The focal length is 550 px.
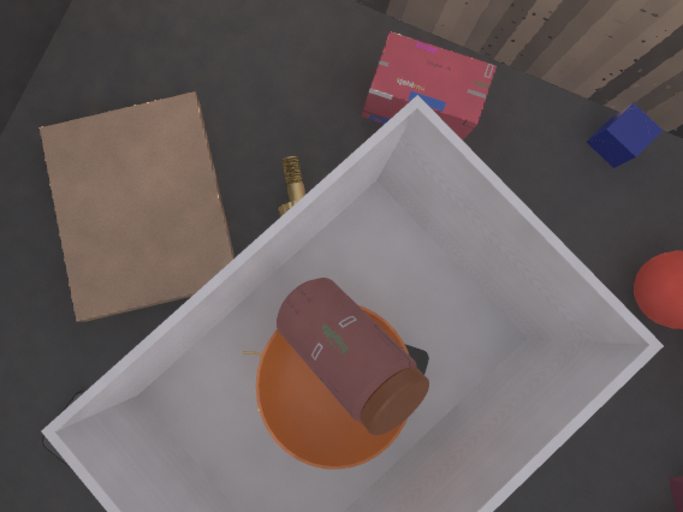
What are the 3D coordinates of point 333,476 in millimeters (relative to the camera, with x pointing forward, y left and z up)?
(608, 10, -242)

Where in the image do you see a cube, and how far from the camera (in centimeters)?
(624,136), 64.1 centimeters

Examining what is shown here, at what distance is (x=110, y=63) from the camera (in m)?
0.647

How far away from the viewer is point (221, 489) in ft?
1.955

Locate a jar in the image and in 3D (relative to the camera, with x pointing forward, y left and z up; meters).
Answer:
(351, 355), at (0.453, -0.007, -0.081)

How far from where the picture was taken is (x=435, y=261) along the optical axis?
0.647 metres

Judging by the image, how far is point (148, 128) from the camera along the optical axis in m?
0.613

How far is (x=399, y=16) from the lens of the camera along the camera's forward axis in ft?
3.329

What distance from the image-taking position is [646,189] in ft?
2.237

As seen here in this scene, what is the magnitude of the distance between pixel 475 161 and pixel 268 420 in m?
0.303

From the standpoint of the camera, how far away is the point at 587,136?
68.4 cm

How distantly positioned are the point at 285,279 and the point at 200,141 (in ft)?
0.604

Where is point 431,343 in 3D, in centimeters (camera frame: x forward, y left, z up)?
(63.5, -9.8, -9.8)

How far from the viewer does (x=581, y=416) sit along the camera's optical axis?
42.0 cm
